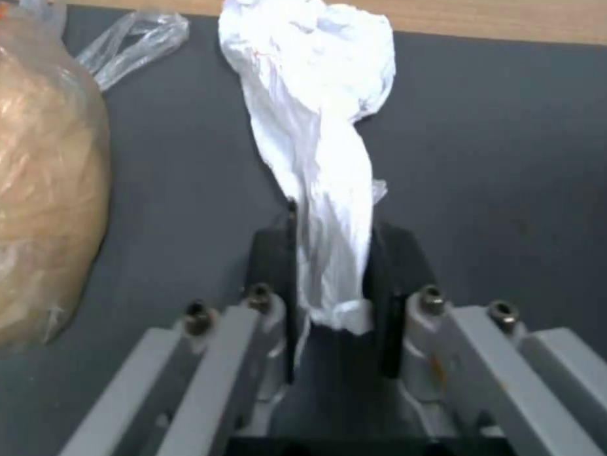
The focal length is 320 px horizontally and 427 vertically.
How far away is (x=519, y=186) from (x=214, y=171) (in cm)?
15.6

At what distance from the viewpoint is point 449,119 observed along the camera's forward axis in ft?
0.602

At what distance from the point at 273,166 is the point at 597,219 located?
0.166 metres

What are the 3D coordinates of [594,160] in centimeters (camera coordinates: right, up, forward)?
(16.7, 2.9, 18.2)

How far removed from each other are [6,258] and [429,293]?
13.5cm

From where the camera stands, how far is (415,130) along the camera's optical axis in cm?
17.6

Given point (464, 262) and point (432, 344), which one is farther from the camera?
point (464, 262)

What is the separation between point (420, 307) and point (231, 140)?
110 millimetres

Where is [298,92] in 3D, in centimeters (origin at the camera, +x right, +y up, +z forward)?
(-0.2, 4.4, 13.6)

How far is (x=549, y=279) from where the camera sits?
0.469 ft

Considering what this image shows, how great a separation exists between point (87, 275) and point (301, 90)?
0.343 ft

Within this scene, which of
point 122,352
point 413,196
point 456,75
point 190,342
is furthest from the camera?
point 456,75

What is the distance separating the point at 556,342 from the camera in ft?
0.232

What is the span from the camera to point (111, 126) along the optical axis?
15.5 centimetres

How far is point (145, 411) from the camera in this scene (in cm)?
6.2

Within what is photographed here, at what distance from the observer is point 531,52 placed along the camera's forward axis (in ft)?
0.747

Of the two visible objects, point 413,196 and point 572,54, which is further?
point 572,54

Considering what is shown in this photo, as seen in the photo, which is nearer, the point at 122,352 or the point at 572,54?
the point at 122,352

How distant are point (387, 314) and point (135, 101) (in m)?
0.150

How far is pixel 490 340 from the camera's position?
0.070 m

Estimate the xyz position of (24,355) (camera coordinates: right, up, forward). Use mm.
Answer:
(-96, -33, 108)

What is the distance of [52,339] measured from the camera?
116mm

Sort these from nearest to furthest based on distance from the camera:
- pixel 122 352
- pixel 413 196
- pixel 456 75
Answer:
pixel 122 352
pixel 413 196
pixel 456 75
